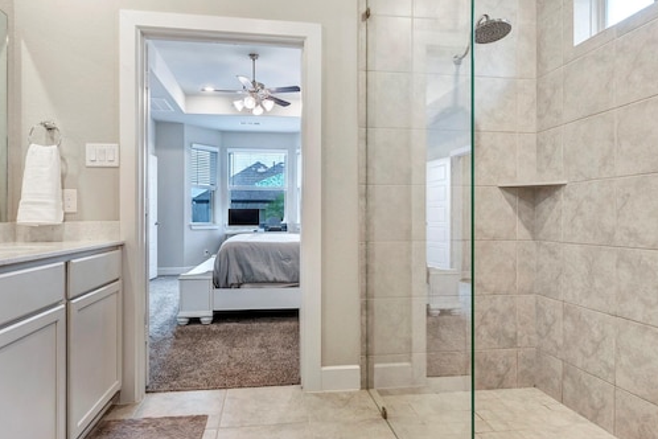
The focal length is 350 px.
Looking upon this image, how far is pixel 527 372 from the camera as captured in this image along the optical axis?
221 centimetres

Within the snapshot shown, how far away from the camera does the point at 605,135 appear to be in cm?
177

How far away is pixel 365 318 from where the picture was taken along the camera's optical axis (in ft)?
6.84

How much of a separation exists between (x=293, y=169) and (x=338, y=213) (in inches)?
184

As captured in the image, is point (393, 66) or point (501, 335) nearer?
point (393, 66)

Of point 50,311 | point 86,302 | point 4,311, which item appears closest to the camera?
point 4,311

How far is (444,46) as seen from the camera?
48.0 inches

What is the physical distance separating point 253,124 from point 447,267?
208 inches

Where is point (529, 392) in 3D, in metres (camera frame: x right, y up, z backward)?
(1.16, -1.00, -2.16)

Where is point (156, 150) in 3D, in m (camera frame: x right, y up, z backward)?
(-2.81, 1.13, -5.57)

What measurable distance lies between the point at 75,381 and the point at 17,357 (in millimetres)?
375

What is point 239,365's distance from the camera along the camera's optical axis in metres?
2.35

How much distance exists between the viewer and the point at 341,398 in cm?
198

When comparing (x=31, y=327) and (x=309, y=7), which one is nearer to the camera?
(x=31, y=327)

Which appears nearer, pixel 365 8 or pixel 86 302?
pixel 86 302

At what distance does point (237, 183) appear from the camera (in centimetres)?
655

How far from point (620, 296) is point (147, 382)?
8.15ft

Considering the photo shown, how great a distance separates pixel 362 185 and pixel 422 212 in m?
0.67

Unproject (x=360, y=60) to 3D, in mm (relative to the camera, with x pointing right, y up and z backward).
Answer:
(175, 927, -2025)

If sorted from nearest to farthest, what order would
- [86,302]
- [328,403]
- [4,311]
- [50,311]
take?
1. [4,311]
2. [50,311]
3. [86,302]
4. [328,403]

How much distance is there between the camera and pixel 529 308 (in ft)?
7.26

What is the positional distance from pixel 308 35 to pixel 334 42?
16cm

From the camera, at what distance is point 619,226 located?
1.72m
